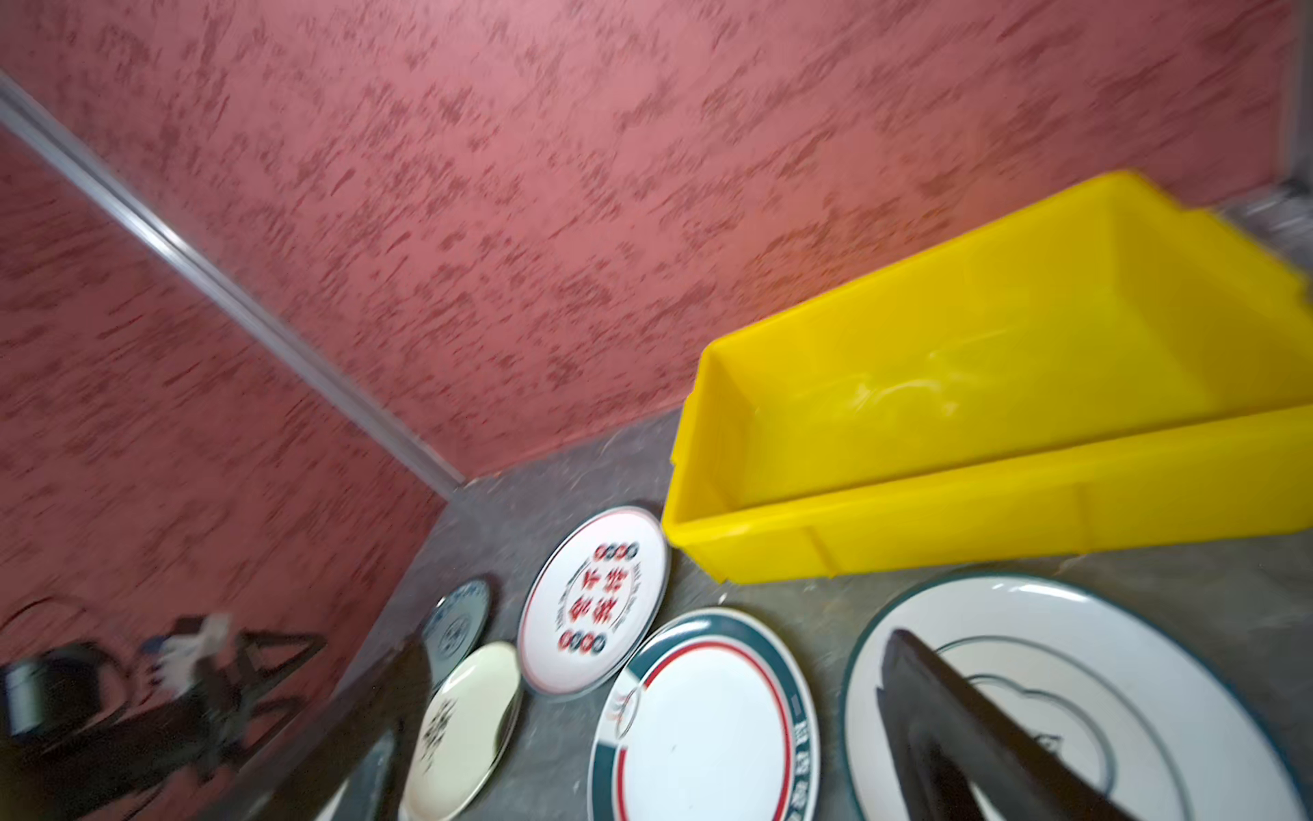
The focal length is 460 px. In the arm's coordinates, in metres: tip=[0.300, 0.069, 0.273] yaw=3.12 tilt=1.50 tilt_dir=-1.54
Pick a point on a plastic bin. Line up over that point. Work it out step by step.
Plastic bin: at (924, 525)
Where the gripper would land: below the image
Error right in the image ≈ 0.077 m
Error up in the image ≈ 0.152 m
Image right, in the arm's axes = (cos(yaw), sin(yaw)) = (cos(3.12), sin(3.12)) = (-1.000, 0.022)
Image up, in the arm's axes = (-sin(yaw), cos(yaw)) = (-0.022, -1.000)
Move = error right * image right + error up * image up = 0.077 * (-1.000, 0.022) + 0.152 * (-0.022, -1.000) = (-0.080, -0.150) m
Target = tip + move = (0.300, 0.069) + (-0.080, -0.150) = (0.220, -0.081) m
Length of the move = sqrt((-0.080)^2 + (-0.150)^2) = 0.170 m
Already lined up (within 0.02 m)? 0.170 >= 0.02, so no
